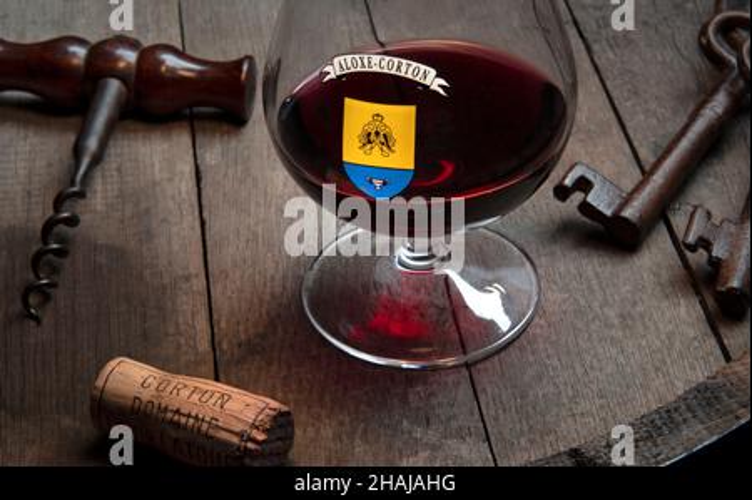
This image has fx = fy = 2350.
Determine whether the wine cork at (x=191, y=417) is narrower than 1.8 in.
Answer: Yes.
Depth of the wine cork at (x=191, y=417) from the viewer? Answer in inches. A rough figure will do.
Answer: It's about 22 in away.
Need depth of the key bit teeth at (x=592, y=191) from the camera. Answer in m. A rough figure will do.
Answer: Around 0.62 m.
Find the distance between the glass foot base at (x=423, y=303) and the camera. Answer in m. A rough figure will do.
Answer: It's roughly 0.61 m from the lens.
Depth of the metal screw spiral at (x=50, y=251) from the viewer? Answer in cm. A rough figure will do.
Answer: I'd say 61 cm.
